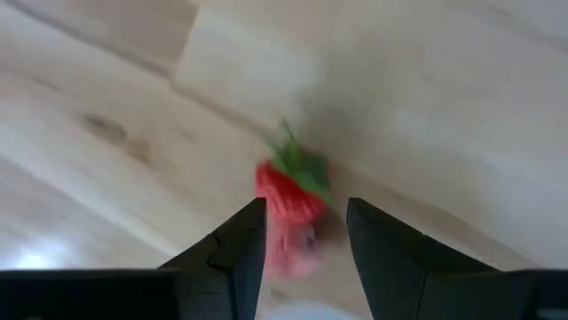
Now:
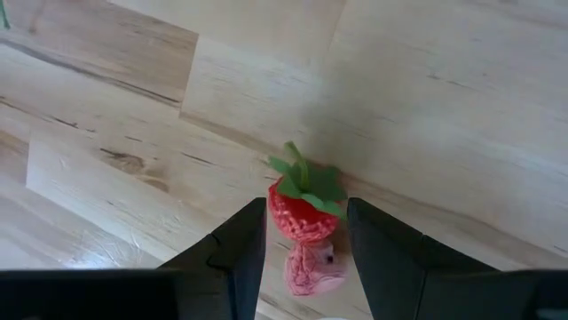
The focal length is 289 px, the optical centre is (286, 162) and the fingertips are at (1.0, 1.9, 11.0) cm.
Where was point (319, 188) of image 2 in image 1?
[307, 171]
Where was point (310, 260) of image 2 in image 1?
[290, 241]
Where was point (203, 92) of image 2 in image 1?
[198, 65]
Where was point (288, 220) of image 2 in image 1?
[274, 200]
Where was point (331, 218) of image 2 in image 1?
[316, 202]
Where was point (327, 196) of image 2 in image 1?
[315, 181]
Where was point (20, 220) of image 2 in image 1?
out of view
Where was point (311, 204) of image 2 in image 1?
[298, 187]
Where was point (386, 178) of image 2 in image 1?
[370, 169]
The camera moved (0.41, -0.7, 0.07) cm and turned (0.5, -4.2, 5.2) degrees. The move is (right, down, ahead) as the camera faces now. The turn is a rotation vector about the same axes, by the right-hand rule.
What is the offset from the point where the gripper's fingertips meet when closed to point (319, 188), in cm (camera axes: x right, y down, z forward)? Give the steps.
Match in image 1: (307, 171)
Lens distortion: small
Without the rotation = (307, 171) rotated by (-0.5, 4.2, -5.2) degrees = (329, 171)
Disparity in y = 171 − 188 = -17 px
Pixels from centre = 171 − 162 = 9 px
Depth = (focal length × move down − pixels from centre × move ahead) ÷ disparity = (289 × (-0.7) − 9 × 0.07) ÷ (-17) = (-202.3 − 0.63) ÷ (-17) = -202.93 ÷ (-17) = 11.9 cm
Right of the camera = (x − centre x) × depth ÷ focal length = (319 − 286) × 11.9 ÷ 289 = 1.4 cm
Down from the camera = (y − centre y) × depth ÷ focal length = (188 − 162) × 11.9 ÷ 289 = 1.1 cm
Offset = (right, down, depth) − fingertips = (1.4, 1.1, 11.9) − (1.0, 1.9, 11.0) = (0.4, -0.8, 0.9) cm
Between the fingers? maybe
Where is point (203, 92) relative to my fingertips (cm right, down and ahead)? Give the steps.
Match in image 1: (198, 65)
Lens distortion: small
Without the rotation = (198, 65) rotated by (-0.5, 4.2, -5.2) degrees = (213, 77)
Disparity in y = 77 − 92 = -15 px
Pixels from centre = 77 − 162 = -85 px
Depth = (focal length × move down − pixels from centre × move ahead) ÷ disparity = (289 × (-0.7) − (-85) × 0.07) ÷ (-15) = (-202.3 − (-5.95)) ÷ (-15) = -196.35 ÷ (-15) = 13.1 cm
Right of the camera = (x − centre x) × depth ÷ focal length = (203 − 286) × 13.1 ÷ 289 = -3.8 cm
Down from the camera = (y − centre y) × depth ÷ focal length = (92 − 162) × 13.1 ÷ 289 = -3.2 cm
Offset = (right, down, depth) − fingertips = (-3.8, -3.2, 13.1) − (1.0, 1.9, 11.0) = (-4.8, -5.1, 2.1) cm
Between the fingers? no
